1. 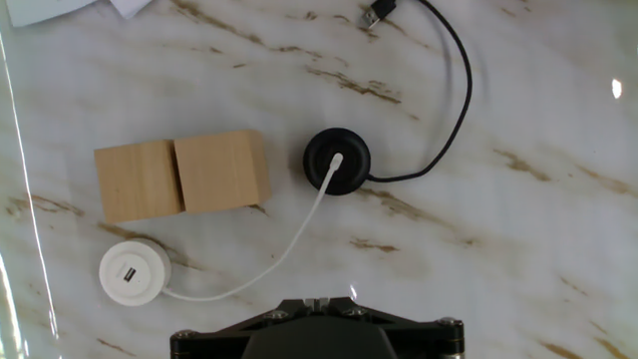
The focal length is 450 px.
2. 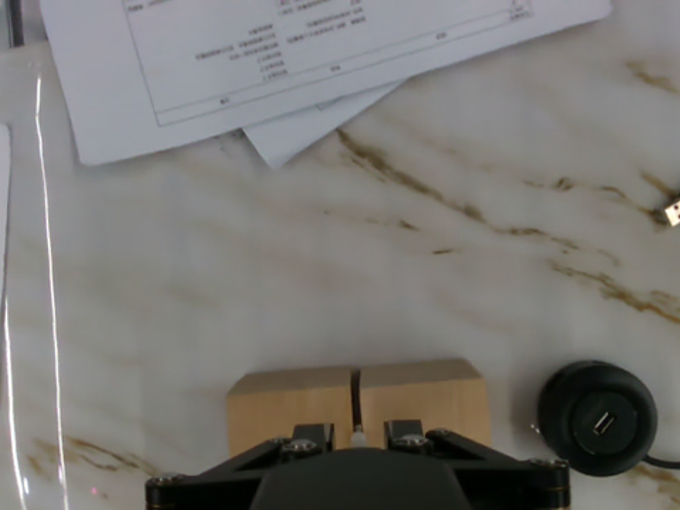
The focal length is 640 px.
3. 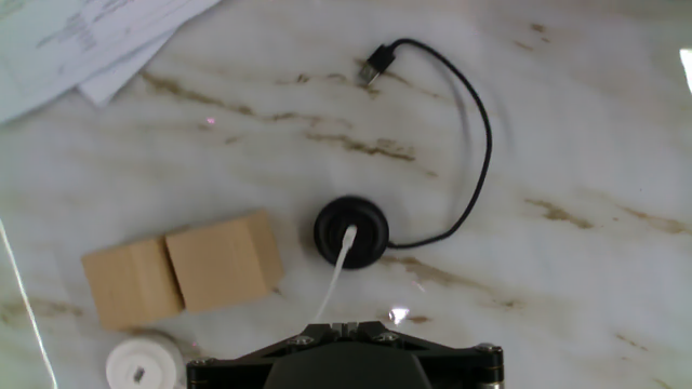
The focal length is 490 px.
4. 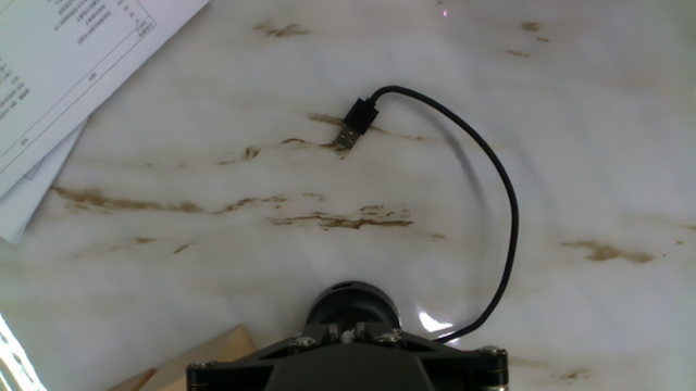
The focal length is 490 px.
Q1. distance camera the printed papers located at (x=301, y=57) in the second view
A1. Seen from the camera, the printed papers located at (x=301, y=57) in the second view lies at a depth of 36.0 cm.

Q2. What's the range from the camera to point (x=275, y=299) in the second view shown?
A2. Point (x=275, y=299) in the second view shown has a depth from the camera of 36.2 cm.

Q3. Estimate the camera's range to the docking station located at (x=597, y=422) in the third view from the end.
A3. From where the picture was taken, the docking station located at (x=597, y=422) in the third view from the end is about 33.4 cm away.

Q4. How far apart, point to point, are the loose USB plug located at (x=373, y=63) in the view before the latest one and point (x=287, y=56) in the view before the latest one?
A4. The loose USB plug located at (x=373, y=63) in the view before the latest one and point (x=287, y=56) in the view before the latest one are 6.9 cm apart.

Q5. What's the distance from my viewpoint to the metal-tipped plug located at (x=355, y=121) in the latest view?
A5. As far as I can tell, the metal-tipped plug located at (x=355, y=121) in the latest view is 29.5 cm from the camera.

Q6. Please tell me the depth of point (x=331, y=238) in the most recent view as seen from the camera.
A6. The distance between the lens and point (x=331, y=238) in the most recent view is 31.1 cm.

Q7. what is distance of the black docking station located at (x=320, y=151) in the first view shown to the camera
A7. Looking through the camera, the black docking station located at (x=320, y=151) in the first view shown is about 39.0 cm away.

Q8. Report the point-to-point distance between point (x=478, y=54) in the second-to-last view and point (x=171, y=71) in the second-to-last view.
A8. Straight-line distance, point (x=478, y=54) in the second-to-last view to point (x=171, y=71) in the second-to-last view: 24.2 cm.

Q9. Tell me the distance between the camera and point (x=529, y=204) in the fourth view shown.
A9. Seen from the camera, point (x=529, y=204) in the fourth view shown lies at a depth of 30.2 cm.

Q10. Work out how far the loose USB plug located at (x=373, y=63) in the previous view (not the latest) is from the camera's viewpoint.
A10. Looking through the camera, the loose USB plug located at (x=373, y=63) in the previous view (not the latest) is about 37.7 cm away.

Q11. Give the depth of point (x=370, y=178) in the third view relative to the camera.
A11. Relative to the camera, point (x=370, y=178) in the third view sits at a depth of 39.2 cm.

